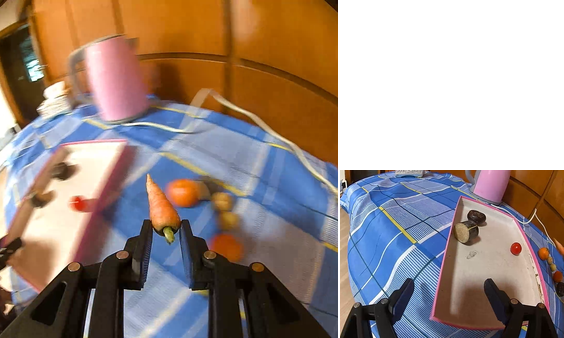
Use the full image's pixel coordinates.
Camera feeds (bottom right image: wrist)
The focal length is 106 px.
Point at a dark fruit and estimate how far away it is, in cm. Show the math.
Position in the image: (476, 216)
Endpoints: (467, 212), (485, 221)
Size in the image = √((485 - 467)² + (221 - 212)²) = 20 px
True size ≈ 4.3 cm
Depth = focal length · true size / size in the image = 106 · 4.3 / 20 = 22.8 cm
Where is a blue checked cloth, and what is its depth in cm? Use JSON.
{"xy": [394, 227], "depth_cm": 17.9}
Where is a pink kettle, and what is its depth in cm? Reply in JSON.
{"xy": [491, 180], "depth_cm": 31.2}
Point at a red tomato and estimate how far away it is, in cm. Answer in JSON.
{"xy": [516, 248], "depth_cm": 19.2}
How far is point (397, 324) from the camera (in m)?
0.116
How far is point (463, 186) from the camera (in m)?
0.451
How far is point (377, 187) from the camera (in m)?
0.280
